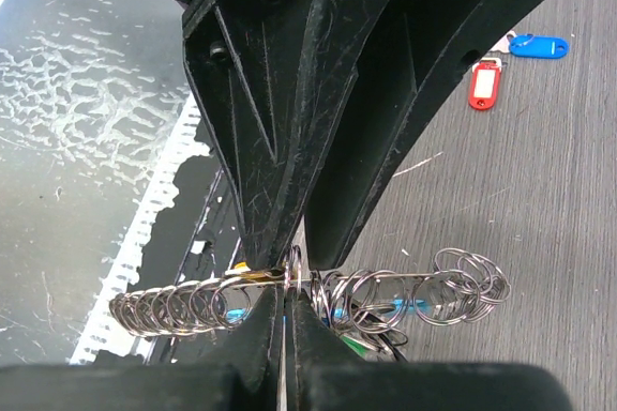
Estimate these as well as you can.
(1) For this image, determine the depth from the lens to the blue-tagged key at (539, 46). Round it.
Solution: ~38 cm
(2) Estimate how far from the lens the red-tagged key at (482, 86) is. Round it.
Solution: ~37 cm
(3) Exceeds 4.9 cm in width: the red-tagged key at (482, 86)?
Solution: no
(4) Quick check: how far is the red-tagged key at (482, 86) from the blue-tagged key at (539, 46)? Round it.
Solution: ~7 cm
